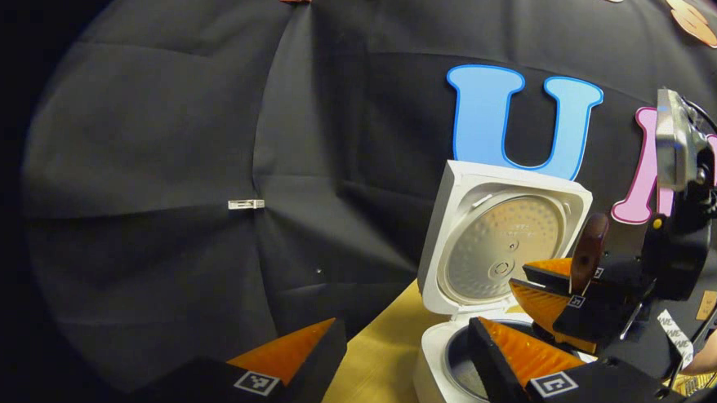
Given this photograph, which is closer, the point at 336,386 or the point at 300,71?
the point at 336,386

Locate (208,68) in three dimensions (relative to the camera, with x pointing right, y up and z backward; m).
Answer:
(-0.400, 0.374, -0.504)

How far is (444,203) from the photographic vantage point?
27.4 cm

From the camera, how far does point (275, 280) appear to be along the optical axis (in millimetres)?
761

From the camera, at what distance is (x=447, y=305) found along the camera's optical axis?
345 millimetres

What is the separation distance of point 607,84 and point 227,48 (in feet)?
3.005

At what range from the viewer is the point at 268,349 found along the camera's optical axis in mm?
107

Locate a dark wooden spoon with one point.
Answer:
[589,252]

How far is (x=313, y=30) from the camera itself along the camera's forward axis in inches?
25.56

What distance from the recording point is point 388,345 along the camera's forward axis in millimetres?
493

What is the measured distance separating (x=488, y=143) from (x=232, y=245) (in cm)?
71.0

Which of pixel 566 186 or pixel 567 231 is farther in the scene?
pixel 567 231

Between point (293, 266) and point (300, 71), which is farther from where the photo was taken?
point (293, 266)

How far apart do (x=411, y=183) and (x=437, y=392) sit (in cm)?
53.0

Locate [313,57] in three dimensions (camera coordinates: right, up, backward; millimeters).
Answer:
(-154, 483, -670)

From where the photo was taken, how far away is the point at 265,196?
72.1 centimetres

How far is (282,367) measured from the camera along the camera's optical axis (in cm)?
8.9

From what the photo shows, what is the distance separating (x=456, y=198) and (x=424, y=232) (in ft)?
1.444
